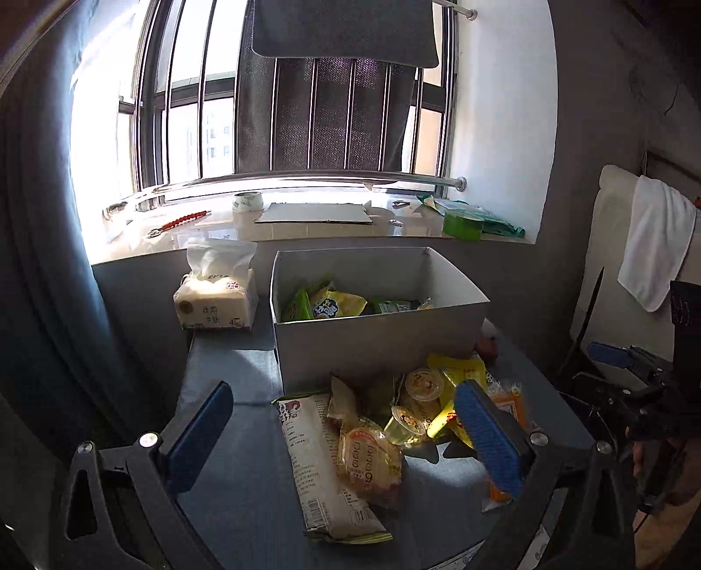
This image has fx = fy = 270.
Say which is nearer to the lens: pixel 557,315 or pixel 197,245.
pixel 197,245
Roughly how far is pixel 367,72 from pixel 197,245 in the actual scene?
roughly 80 centimeters
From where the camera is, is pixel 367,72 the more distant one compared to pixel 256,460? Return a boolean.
true
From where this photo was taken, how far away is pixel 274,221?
roughly 59 centimeters
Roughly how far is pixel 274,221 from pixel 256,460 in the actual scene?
roughly 50 centimeters
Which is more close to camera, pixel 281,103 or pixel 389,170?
pixel 281,103
